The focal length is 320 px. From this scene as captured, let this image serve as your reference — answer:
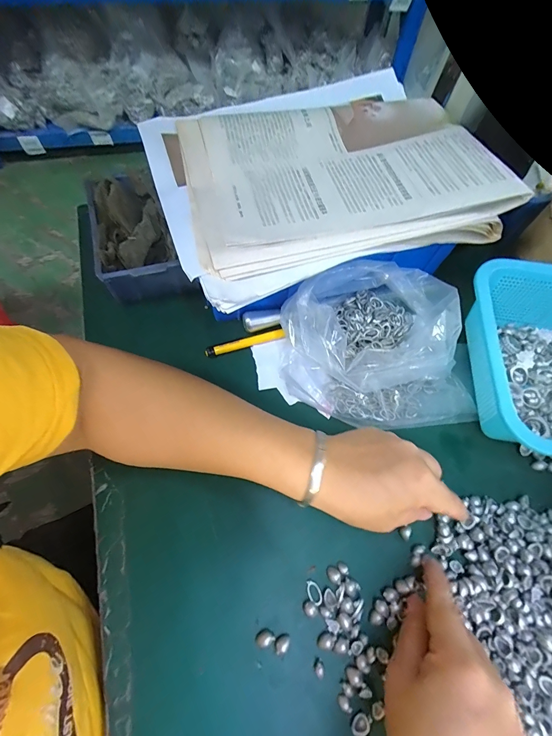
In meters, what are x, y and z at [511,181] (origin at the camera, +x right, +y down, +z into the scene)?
(0.201, -0.160, 0.277)

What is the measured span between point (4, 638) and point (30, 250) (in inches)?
74.24

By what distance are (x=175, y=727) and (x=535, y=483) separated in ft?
1.156

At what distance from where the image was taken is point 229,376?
330 millimetres

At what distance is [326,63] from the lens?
53.32 inches

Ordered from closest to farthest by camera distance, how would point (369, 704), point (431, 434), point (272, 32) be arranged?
point (369, 704), point (431, 434), point (272, 32)

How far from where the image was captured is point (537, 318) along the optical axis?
36.6 cm

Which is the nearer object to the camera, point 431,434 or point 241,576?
point 241,576

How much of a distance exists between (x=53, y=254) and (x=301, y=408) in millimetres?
1649

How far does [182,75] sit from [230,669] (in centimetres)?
169.4

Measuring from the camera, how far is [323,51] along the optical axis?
1311 millimetres

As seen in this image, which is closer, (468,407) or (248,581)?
(248,581)

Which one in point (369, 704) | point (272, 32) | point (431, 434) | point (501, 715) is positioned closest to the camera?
point (501, 715)

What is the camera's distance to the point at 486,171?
0.284m

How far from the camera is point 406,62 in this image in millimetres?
1313

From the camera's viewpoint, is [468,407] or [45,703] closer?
[45,703]

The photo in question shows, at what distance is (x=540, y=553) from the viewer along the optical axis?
26.4cm

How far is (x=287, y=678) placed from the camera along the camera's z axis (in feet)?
0.770

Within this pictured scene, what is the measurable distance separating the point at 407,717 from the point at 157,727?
0.540 ft

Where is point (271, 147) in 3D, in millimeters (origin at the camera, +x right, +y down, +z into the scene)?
(-4, -214, 314)

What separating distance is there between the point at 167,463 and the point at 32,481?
1.030 m

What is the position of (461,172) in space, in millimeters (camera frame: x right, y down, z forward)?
(163, -172, 286)

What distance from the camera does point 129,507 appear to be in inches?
10.86
